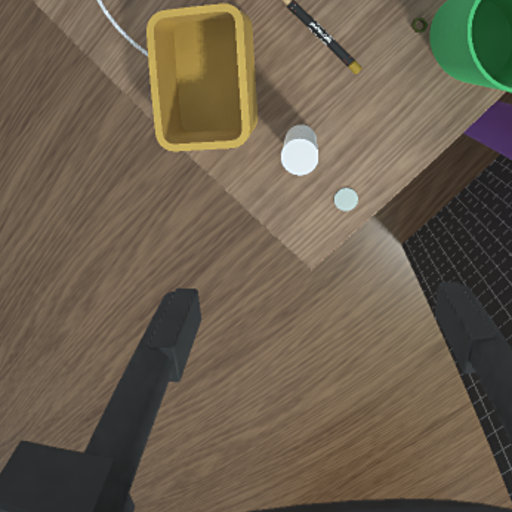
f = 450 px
Vertical offset of the pencil w.r.t. gripper axis, end-effector frame. Answer in inches. A rough figure will do.
4 up

Are my finger tips less than 20 inches off from the coin at column 345, row 199? Yes or no?
yes

The nut: how do the jaws need to move on all three axes to get there (inches)? A rough figure will do.
4 to the right, 5 up, 11 forward

How far off are the gripper fingertips from the mug (inches)? A rough figure will do. Just the number.
14

Across and up/down, how far is the bin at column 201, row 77 from where the TCP is pointing (inches)? A rough figure will do.
4 to the left, 3 up

How distant is the cylinder from the gripper fingertips (inches)? A rough figure will do. Just the number.
8

The pencil sits on which side of the fingers, left or right?
right

